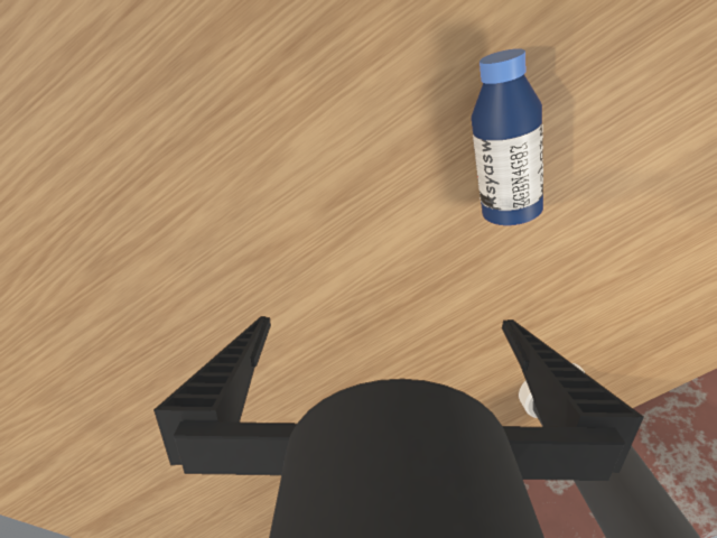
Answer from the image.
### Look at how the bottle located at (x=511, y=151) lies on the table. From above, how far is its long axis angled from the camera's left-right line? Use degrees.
74 degrees

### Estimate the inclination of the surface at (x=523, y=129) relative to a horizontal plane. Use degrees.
4 degrees

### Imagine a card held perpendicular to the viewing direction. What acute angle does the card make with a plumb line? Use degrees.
55 degrees

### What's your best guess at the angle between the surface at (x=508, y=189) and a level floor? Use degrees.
28 degrees

